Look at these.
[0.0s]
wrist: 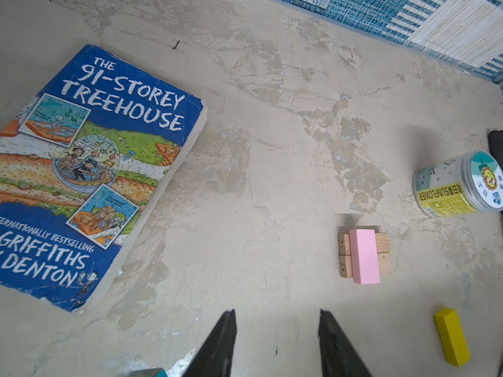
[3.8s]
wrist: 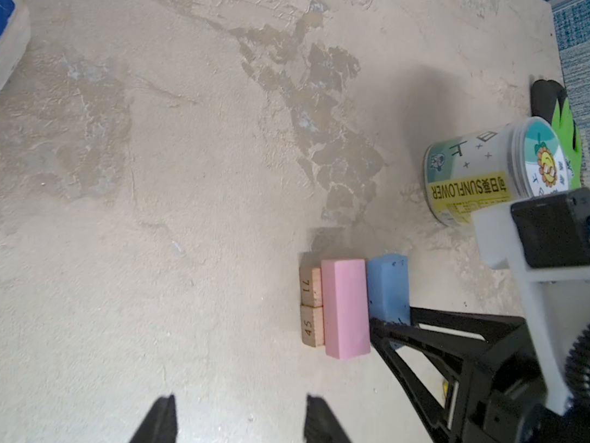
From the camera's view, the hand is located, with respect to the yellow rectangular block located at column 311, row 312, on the left.
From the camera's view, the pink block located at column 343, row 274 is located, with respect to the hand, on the right.
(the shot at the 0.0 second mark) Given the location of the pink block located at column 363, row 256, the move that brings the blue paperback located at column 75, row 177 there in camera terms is 27.8 cm right, 9.2 cm down and 8.4 cm forward.
